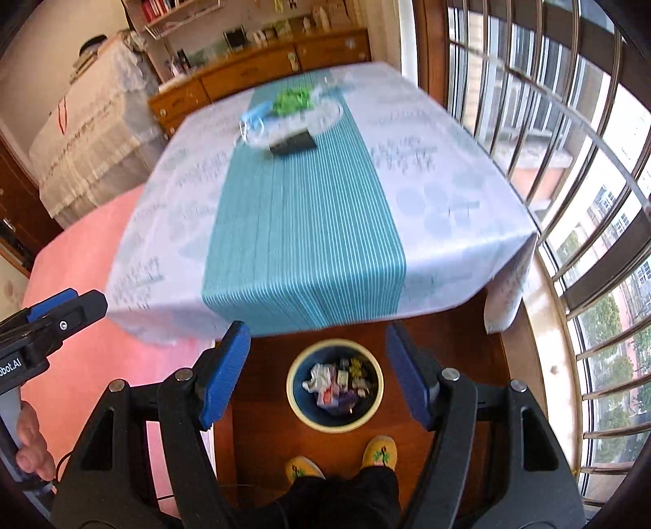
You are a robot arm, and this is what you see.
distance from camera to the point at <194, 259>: 0.31 m.
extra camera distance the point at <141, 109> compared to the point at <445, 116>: 0.61 m.
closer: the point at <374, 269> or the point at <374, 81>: The point at <374, 269>.
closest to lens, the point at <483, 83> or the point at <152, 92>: The point at <483, 83>.
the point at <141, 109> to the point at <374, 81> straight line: 1.33 m.
